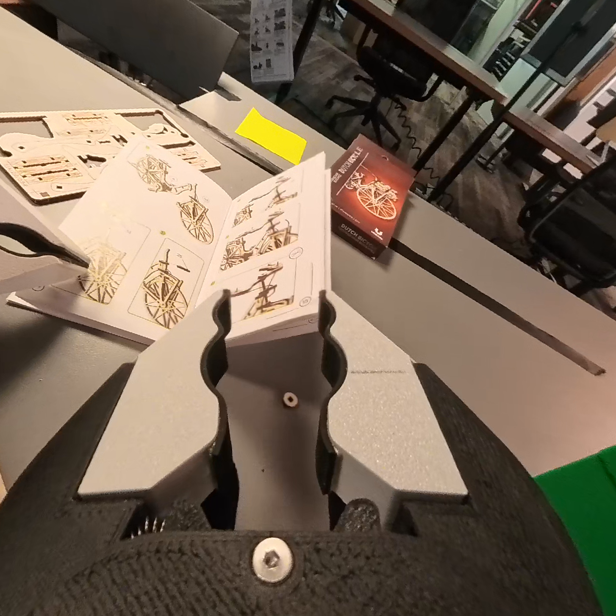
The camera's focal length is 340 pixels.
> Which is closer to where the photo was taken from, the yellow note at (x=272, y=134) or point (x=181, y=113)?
Point (x=181, y=113).
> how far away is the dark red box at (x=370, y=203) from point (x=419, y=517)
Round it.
35 cm.
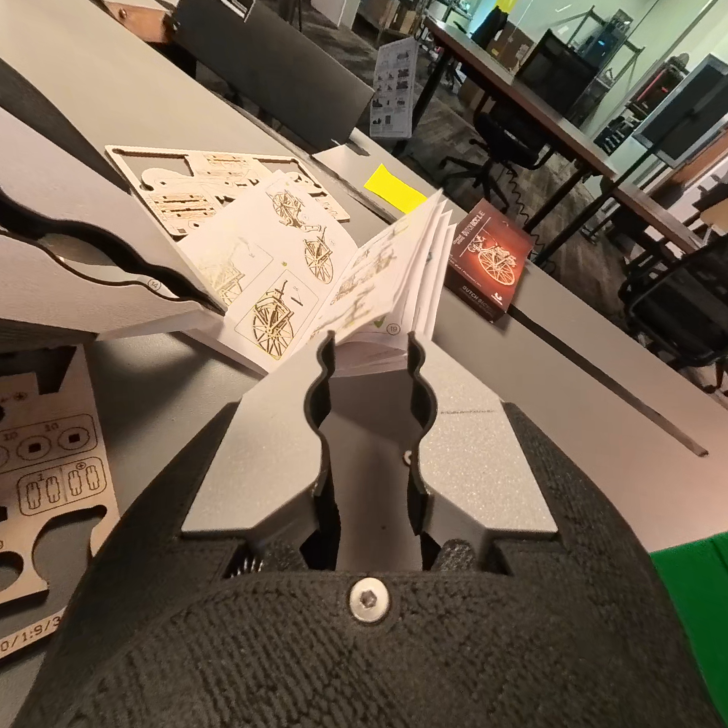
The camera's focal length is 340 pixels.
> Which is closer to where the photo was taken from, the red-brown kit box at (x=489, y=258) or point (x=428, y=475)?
Point (x=428, y=475).
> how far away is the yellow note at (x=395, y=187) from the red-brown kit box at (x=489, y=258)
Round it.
15 cm.
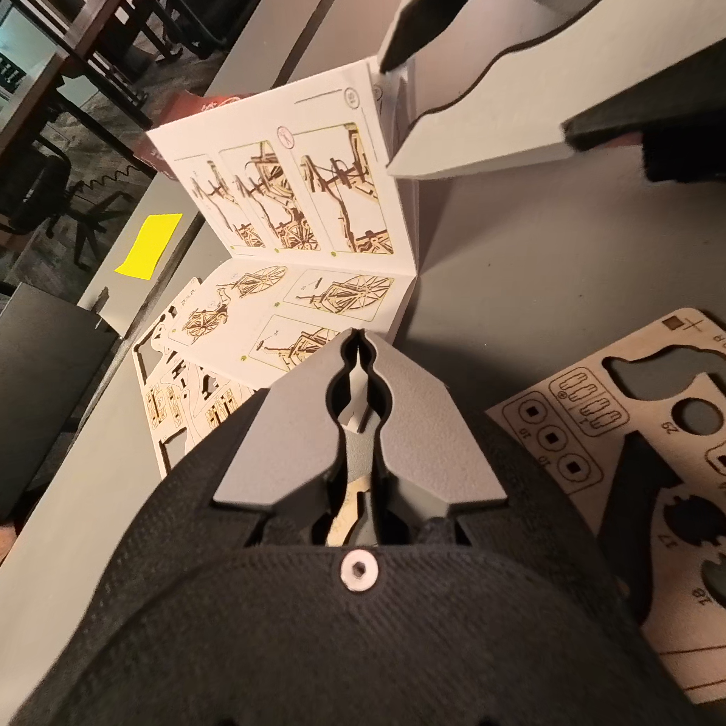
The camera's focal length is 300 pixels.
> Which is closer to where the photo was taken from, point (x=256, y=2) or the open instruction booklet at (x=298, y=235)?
The open instruction booklet at (x=298, y=235).
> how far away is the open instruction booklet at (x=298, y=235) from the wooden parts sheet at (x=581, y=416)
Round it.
17 cm.
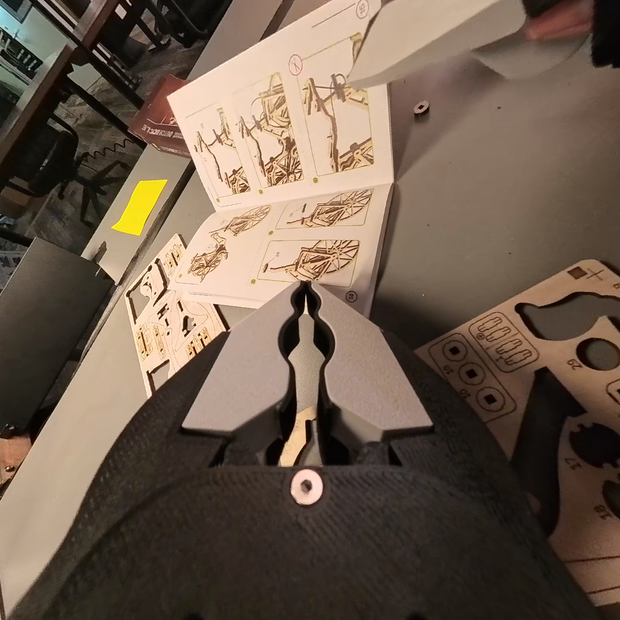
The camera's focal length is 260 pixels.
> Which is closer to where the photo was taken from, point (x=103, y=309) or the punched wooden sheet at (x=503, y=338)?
The punched wooden sheet at (x=503, y=338).
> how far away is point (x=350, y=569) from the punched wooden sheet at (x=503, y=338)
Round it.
11 cm.
